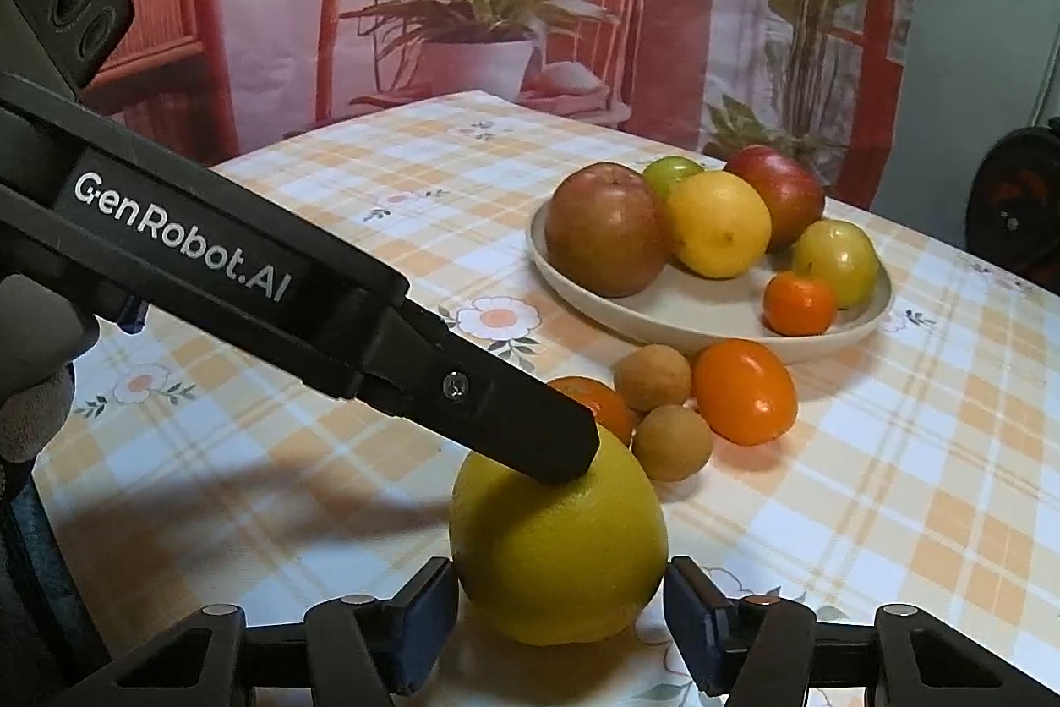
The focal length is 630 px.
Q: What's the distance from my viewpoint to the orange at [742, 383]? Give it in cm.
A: ~22.2 cm
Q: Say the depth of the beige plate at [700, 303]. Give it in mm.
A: ~306 mm
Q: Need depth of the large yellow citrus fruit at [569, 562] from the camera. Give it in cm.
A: ~12.7 cm
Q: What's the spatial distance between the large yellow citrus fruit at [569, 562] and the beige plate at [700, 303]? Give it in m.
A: ~0.210 m
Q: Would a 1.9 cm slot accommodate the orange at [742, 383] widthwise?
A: No
